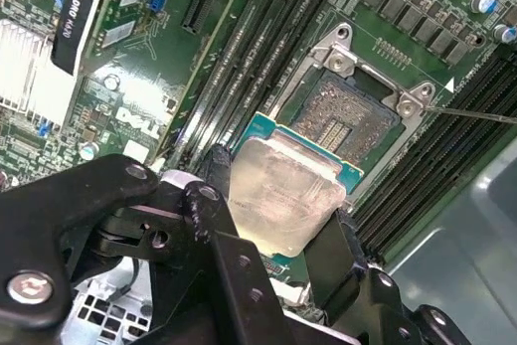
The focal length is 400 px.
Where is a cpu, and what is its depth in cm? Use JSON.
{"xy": [283, 198], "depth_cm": 14.4}
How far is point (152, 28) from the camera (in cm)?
19.9
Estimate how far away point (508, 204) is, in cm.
21.4
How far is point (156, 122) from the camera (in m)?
0.226
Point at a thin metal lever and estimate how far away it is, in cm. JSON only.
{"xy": [490, 115], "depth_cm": 21.5}
